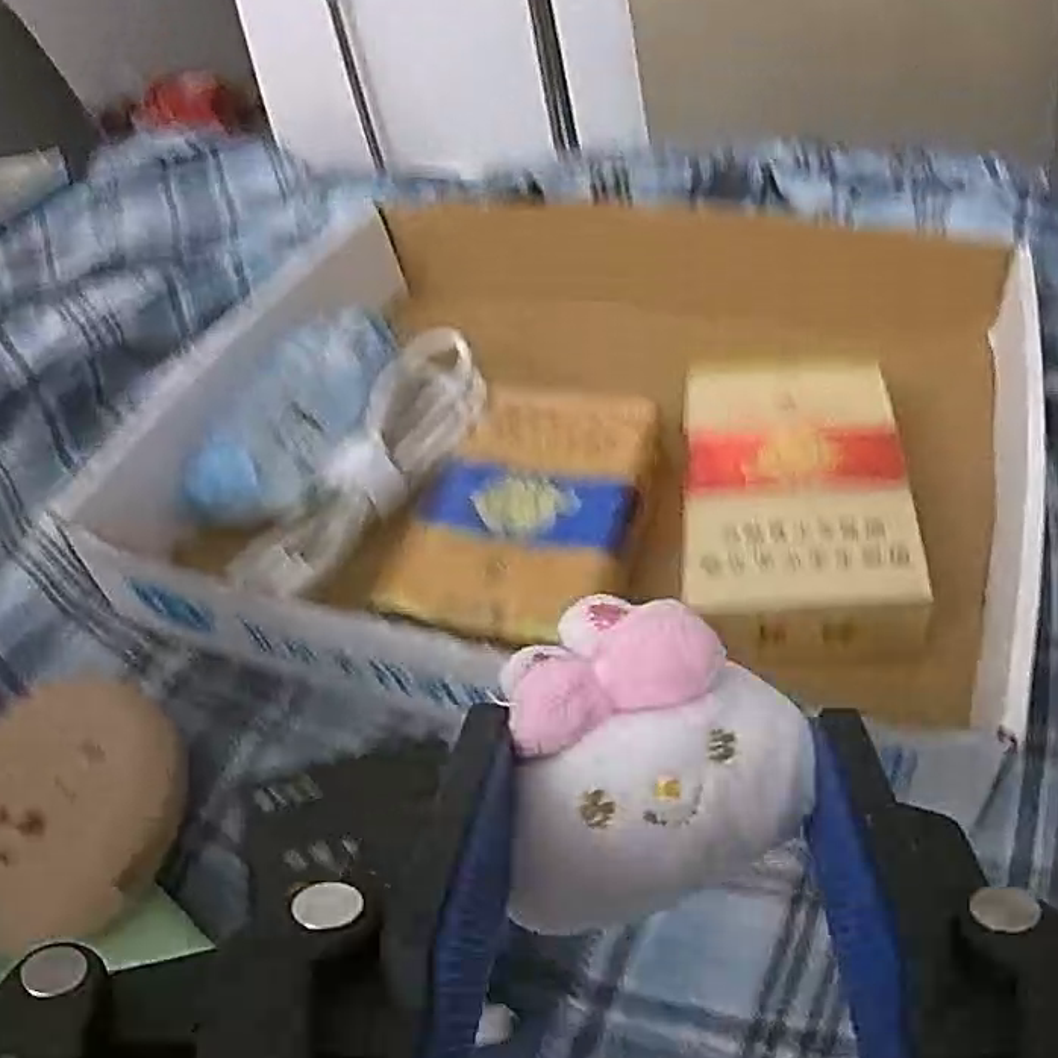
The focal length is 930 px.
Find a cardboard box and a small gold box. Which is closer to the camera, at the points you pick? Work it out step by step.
Cardboard box: pixel (566, 297), depth ≈ 33.8 cm
Small gold box: pixel (802, 543), depth ≈ 21.2 cm
Depths: 21.2 < 33.8
Closer to the camera: small gold box
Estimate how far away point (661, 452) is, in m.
0.26
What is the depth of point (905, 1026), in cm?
6.4
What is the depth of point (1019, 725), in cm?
14.9
